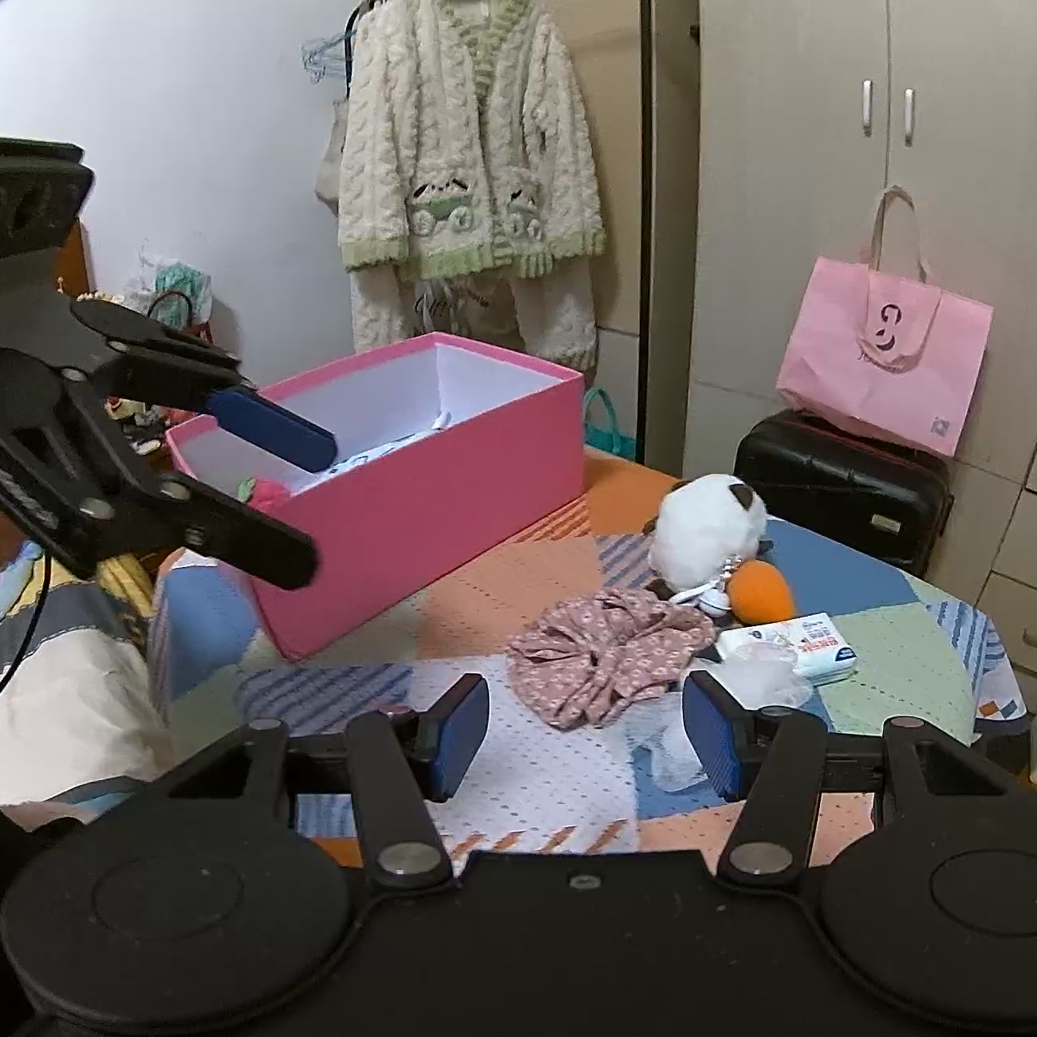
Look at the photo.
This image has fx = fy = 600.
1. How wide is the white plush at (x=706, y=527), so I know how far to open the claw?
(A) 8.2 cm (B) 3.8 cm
A
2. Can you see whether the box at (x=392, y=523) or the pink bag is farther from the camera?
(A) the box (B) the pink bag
B
